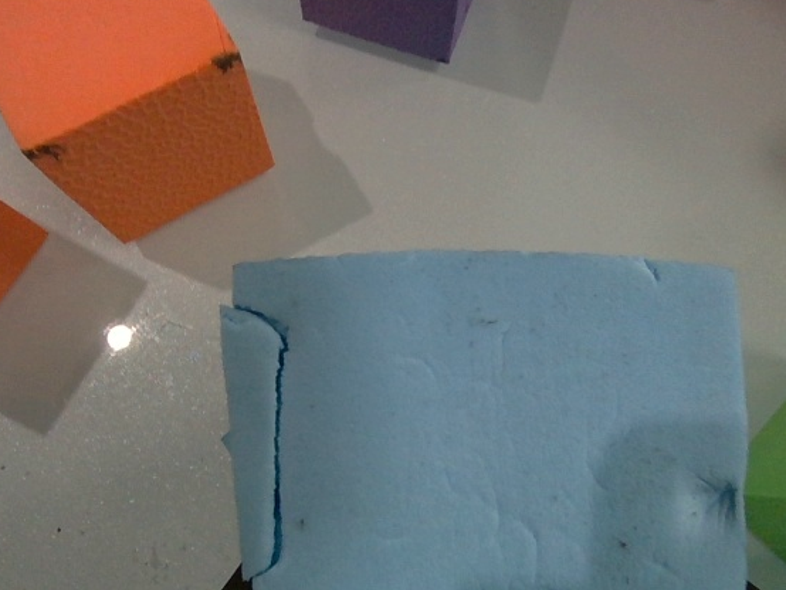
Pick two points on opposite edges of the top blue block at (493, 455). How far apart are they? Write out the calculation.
Actual size ≈ 5.8 cm
Edges: (230, 455), (746, 455)
Apparent size = 746 - 230 = 516 px
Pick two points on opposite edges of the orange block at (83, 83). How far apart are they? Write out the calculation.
Actual size ≈ 5.8 cm
Edges: (7, 124), (215, 13)
Apparent size = √((215 - 7)² + (124 - 13)²) = 236 px
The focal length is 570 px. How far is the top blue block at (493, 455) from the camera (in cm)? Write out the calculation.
Depth = focal length × actual size / apparent size = 570 × 5.8 / 516 = 6.4 cm
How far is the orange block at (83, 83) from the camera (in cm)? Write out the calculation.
Depth = focal length × actual size / apparent size = 570 × 5.8 / 236 = 14.0 cm
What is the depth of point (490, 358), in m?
0.063
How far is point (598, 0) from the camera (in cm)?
23.1
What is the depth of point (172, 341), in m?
0.190
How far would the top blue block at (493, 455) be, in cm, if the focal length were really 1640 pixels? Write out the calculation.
Depth = focal length × actual size / apparent size = 1640 × 5.8 / 516 = 18.4 cm
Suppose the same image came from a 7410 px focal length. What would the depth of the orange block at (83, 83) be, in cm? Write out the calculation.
Depth = focal length × actual size / apparent size = 7410 × 5.8 / 236 = 182.1 cm
